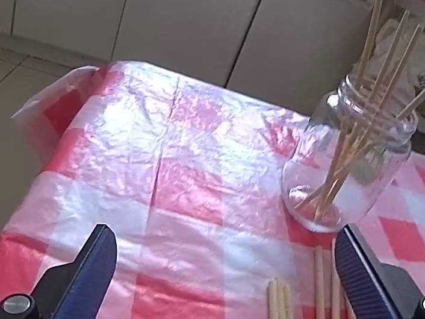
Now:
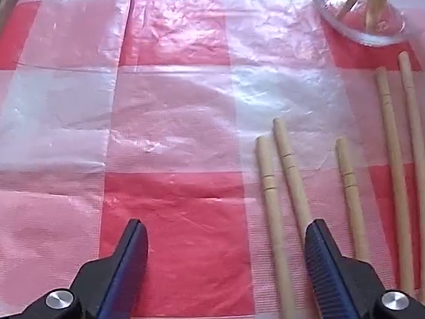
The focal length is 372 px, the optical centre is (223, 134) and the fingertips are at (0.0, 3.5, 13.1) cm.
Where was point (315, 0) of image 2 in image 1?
[283, 192]
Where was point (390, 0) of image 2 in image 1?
[334, 202]
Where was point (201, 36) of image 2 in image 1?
[206, 201]
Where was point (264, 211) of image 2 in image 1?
[237, 317]
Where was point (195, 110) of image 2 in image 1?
[198, 249]
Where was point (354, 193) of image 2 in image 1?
out of view
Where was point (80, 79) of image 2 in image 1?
[122, 206]
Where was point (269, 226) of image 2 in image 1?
out of view
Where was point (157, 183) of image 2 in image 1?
[171, 287]
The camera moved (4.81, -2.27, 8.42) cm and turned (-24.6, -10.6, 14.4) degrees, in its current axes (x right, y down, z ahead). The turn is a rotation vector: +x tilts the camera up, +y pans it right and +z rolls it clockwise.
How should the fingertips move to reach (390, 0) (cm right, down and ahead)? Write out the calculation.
Same point in image 1: (334, 202)
Lens distortion: too large to triangulate
Estimated depth ≈ 16.9 cm
Right of the camera ≈ 8.6 cm
Down from the camera ≈ -6.9 cm
Offset = (right, down, depth) - fingertips = (8.6, -6.9, 16.9) - (0.0, 3.5, 13.1) = (8.6, -10.4, 3.8) cm
Between the fingers? no
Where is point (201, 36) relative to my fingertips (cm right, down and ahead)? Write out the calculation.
Same point in image 1: (206, 201)
Lens distortion: small
With the camera's turn undone = (206, 201) rotated by (24.6, 10.6, -14.4) degrees = (273, 33)
Disparity in x = 273 - 201 = 72 px
Pixels from centre = 273 - 223 = 50 px
Depth = (focal length × move right - pixels from centre × move ahead) / disparity = (372 × 4.81 - 50 × 8.42) / 72 = (1789.32 - 421) / 72 = 1368.32 / 72 = 19.0 cm
Right of the camera = (x - centre x) × depth / focal length = (201 - 223) × 19.0 / 372 = -1.1 cm
Down from the camera = (y - centre y) × depth / focal length = (36 - 134) × 19.0 / 372 = -5.0 cm
Offset = (right, down, depth) - fingertips = (-1.1, -5.0, 19.0) - (0.0, 3.5, 13.1) = (-1.1, -8.5, 5.9) cm
Between the fingers? no
